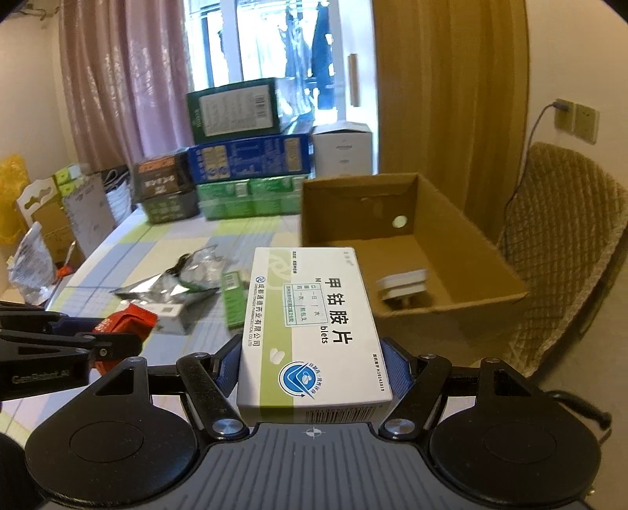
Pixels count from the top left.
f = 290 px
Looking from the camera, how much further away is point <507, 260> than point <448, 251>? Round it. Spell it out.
Fifteen inches.
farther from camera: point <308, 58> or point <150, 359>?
Point <308, 58>.
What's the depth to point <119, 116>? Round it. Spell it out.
Fifty-one inches.
